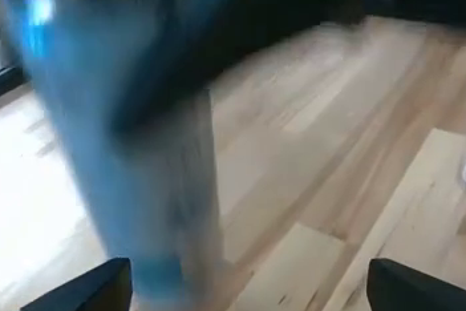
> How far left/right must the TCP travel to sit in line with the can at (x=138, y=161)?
3.4 cm to the left
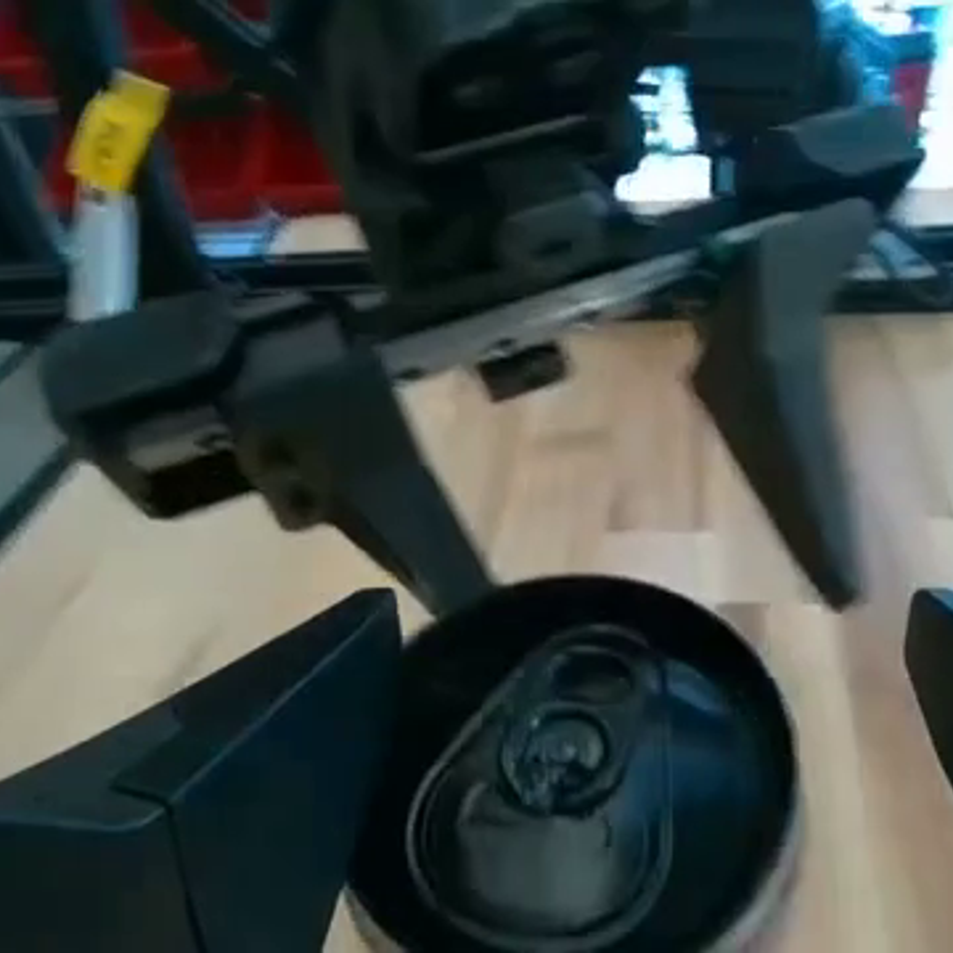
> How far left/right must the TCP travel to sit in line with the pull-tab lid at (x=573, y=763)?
1.2 cm to the left
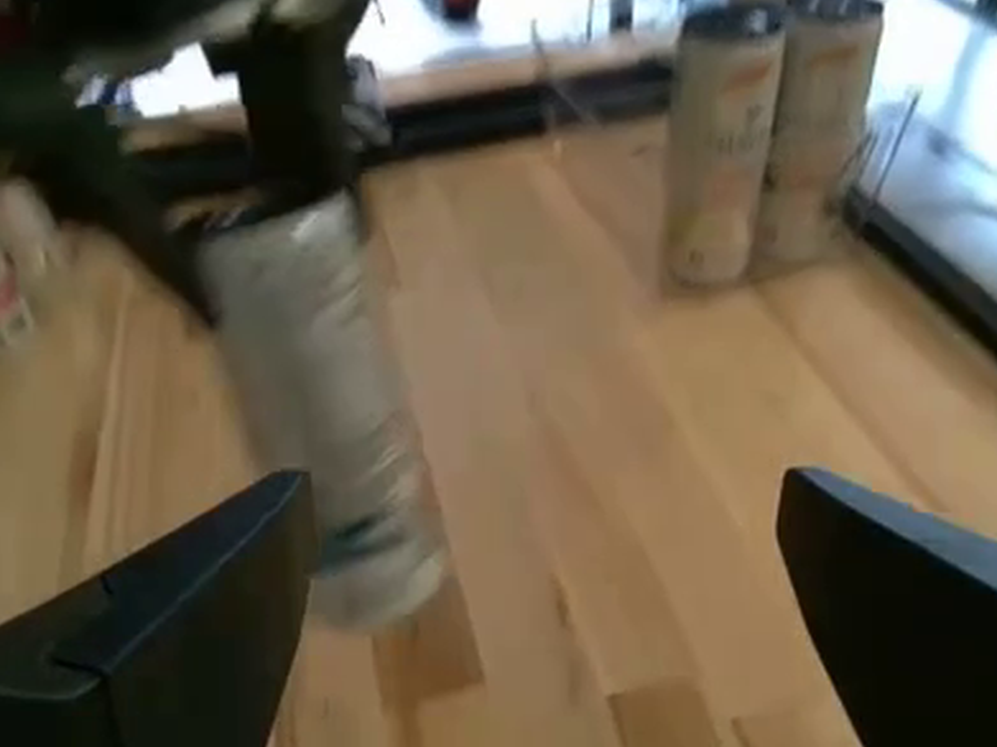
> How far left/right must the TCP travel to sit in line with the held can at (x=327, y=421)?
6.3 cm to the left
